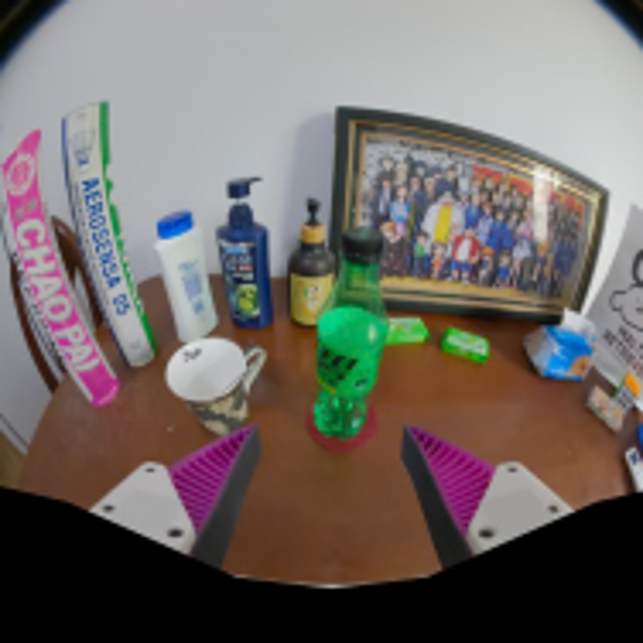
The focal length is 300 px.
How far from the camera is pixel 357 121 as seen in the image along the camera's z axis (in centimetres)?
38.4

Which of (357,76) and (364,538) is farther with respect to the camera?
(357,76)

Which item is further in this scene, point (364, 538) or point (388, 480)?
point (388, 480)

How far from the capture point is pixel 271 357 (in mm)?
455

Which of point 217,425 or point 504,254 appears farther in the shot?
point 504,254

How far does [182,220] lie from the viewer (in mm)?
365

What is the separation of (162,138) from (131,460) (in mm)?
568

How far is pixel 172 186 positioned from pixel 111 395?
419mm

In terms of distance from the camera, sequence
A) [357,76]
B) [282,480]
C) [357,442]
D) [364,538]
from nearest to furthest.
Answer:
1. [364,538]
2. [282,480]
3. [357,442]
4. [357,76]

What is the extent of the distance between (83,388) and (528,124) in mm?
894

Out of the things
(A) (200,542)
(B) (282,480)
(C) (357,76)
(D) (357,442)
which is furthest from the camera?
(C) (357,76)

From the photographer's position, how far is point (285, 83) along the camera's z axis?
15.42 inches

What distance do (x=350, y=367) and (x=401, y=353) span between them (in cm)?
24.6

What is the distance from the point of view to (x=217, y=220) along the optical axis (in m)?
0.564

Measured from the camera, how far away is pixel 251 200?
534 millimetres

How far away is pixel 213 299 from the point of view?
22.28 inches

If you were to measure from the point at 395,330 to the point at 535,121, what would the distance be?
52.3 cm

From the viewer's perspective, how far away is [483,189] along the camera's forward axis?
43.6 centimetres

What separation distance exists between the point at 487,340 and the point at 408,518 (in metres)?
0.365

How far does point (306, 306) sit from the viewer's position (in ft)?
1.548

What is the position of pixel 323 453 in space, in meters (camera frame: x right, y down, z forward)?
(0.001, 0.158, 0.335)

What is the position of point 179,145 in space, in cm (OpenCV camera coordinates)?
(-28.2, -34.3, 46.1)

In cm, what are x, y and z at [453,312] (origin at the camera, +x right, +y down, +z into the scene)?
(25.6, -1.6, 54.4)
